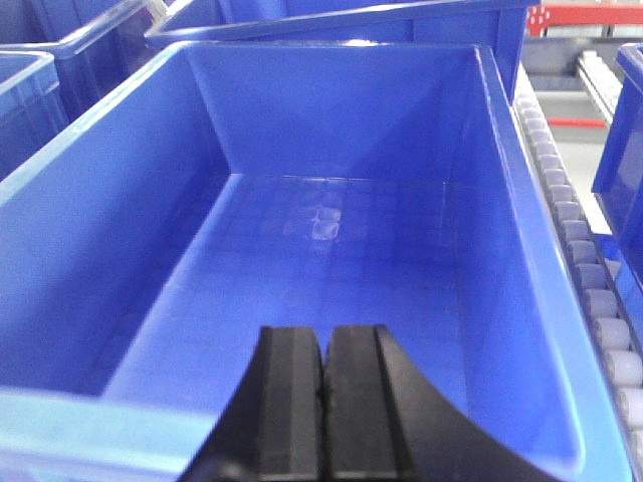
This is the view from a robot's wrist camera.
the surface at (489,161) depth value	38.7cm
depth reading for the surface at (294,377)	9.1cm
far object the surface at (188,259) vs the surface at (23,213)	The surface at (188,259)
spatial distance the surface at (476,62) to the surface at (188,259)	36.0cm
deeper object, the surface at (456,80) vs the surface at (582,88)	The surface at (582,88)
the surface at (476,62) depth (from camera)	50.6cm
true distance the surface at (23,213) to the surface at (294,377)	32.4cm
